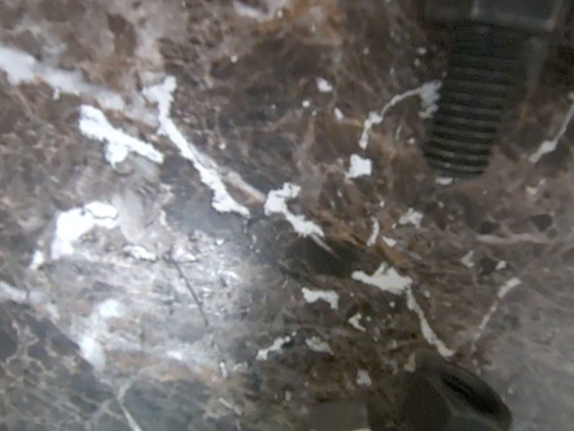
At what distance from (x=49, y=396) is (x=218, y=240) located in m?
0.06

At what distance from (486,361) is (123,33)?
10.9cm

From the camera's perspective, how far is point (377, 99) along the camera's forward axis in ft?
0.29

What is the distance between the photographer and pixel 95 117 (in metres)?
0.10

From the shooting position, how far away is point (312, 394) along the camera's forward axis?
0.10m

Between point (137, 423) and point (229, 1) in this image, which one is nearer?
point (229, 1)

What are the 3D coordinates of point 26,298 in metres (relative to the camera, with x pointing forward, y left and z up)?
(0.109, 0.065, -0.020)

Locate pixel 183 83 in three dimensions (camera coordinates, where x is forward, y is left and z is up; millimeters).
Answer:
(94, 22, 27)

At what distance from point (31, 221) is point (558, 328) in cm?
12.9

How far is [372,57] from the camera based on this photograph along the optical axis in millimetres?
88

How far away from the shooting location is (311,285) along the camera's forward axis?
9.9 cm

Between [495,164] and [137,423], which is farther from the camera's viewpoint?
[137,423]

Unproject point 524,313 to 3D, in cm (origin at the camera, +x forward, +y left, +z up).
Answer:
(9.5, -5.7, -2.2)

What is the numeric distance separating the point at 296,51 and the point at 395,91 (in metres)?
0.02

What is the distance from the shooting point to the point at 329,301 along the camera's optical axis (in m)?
0.10

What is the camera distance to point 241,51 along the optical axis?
0.300ft

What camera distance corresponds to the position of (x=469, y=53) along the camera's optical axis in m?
0.07

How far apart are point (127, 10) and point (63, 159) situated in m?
0.04

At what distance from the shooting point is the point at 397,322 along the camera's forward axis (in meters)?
0.10

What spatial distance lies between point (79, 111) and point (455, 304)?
9.6cm

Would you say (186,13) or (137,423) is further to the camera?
(137,423)
